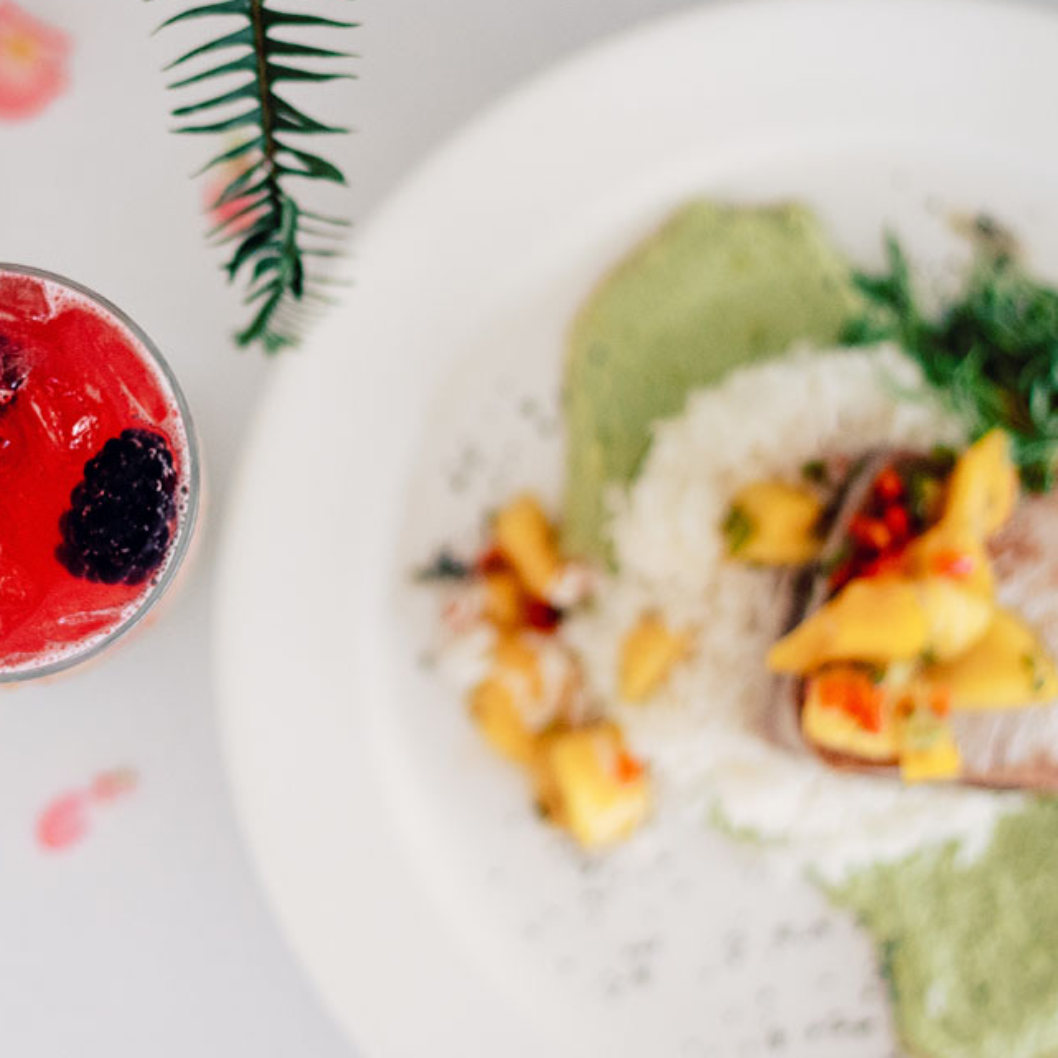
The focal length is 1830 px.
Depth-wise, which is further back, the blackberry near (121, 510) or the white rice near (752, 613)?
The white rice
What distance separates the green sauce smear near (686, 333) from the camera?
445 mm
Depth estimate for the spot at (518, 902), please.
451 mm
